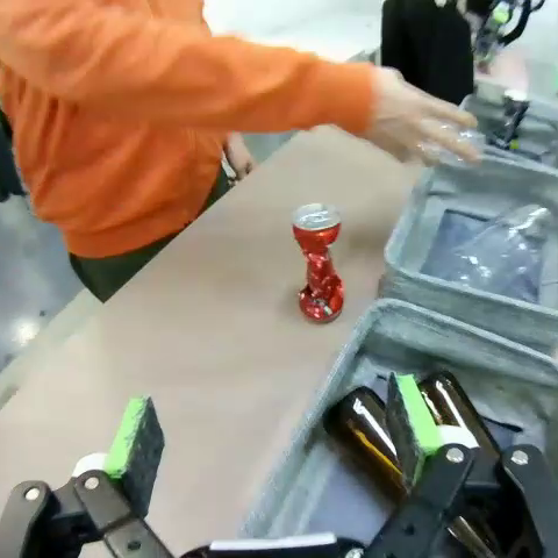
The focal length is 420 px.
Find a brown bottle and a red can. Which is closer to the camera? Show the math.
Brown bottle: pixel (355, 419), depth ~ 32.6 cm
Red can: pixel (316, 221), depth ~ 41.8 cm
Compare the depths: 32.6 < 41.8
Closer to the camera: brown bottle
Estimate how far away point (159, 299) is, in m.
0.530
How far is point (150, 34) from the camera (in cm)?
35.3
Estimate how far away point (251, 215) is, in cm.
64.2
